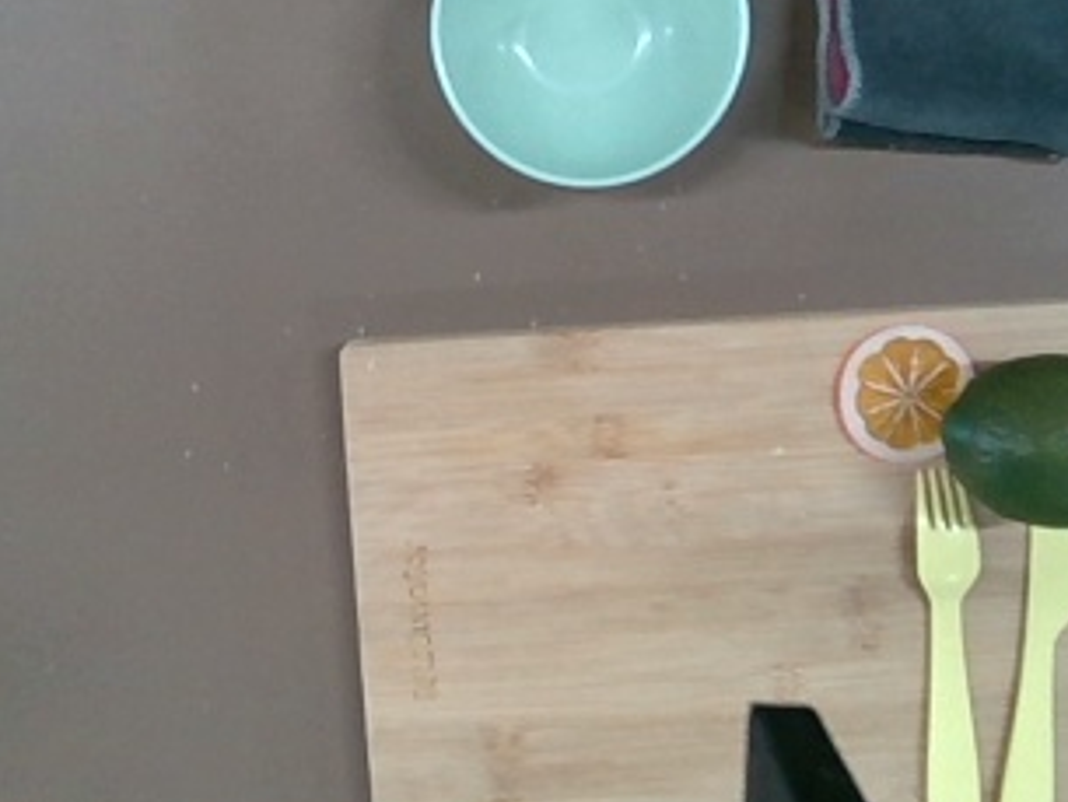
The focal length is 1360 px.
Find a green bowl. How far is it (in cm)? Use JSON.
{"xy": [590, 26], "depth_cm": 55.2}
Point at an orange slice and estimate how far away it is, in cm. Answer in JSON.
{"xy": [905, 390], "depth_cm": 55.4}
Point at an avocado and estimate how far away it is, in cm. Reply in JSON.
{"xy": [1062, 436], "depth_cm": 50.0}
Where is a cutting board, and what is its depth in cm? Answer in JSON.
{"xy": [688, 593], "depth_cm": 57.0}
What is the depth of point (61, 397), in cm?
58.5
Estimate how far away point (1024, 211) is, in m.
0.564
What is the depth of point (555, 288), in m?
0.574
